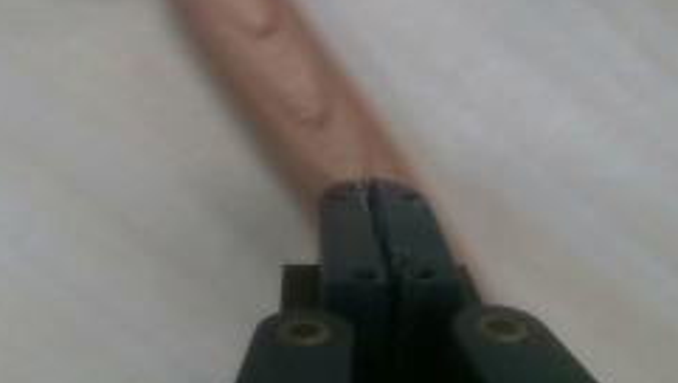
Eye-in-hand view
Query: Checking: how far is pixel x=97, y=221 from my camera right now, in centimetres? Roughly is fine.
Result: Approximately 15 centimetres
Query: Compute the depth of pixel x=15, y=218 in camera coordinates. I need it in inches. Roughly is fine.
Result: Approximately 6 inches
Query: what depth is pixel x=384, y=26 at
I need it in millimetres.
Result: Approximately 145 millimetres
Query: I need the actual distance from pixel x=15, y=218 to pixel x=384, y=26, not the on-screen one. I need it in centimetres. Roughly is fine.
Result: Approximately 10 centimetres
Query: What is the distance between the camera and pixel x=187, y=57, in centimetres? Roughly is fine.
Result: Approximately 14 centimetres
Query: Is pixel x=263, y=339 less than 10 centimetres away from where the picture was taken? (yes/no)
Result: Yes
